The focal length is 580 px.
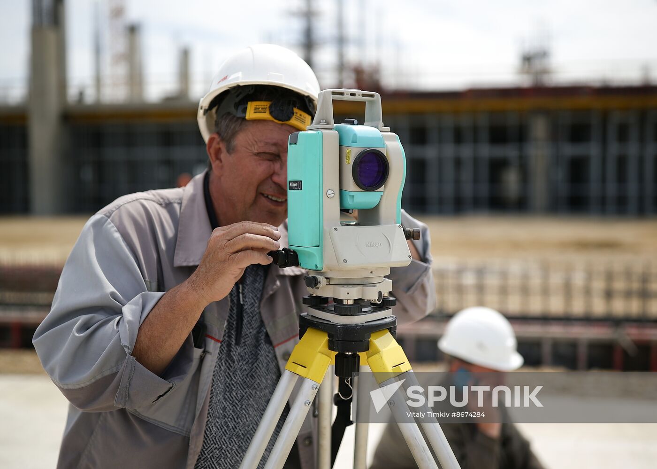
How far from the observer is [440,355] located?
6.07 m

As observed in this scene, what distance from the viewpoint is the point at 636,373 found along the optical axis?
5.89 m

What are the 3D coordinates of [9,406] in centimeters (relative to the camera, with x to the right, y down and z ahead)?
(-235, 126, 426)

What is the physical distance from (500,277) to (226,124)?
8964 mm

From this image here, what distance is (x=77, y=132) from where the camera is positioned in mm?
25578

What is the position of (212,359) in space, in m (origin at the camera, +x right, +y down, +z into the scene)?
(-0.30, 0.32, 1.48)

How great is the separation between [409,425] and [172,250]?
29.4 inches

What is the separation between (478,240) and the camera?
15.7 metres

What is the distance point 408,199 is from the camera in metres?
24.1

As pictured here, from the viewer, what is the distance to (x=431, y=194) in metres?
23.7

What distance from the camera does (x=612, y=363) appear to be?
607 centimetres

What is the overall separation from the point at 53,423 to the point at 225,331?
10.1ft

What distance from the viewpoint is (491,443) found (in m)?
2.39

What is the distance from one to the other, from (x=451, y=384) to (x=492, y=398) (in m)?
0.30

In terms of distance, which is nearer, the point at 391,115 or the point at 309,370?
the point at 309,370

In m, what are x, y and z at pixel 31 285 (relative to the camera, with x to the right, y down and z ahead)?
(-4.02, 0.68, 7.82)

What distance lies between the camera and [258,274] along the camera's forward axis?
168cm

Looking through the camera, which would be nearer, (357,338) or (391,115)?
(357,338)

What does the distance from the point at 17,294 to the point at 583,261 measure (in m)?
10.7

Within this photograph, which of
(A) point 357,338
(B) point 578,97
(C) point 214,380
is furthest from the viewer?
(B) point 578,97

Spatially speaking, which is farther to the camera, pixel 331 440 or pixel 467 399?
pixel 467 399

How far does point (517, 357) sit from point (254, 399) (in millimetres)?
1940

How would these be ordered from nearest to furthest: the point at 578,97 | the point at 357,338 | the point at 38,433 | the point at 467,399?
1. the point at 357,338
2. the point at 467,399
3. the point at 38,433
4. the point at 578,97
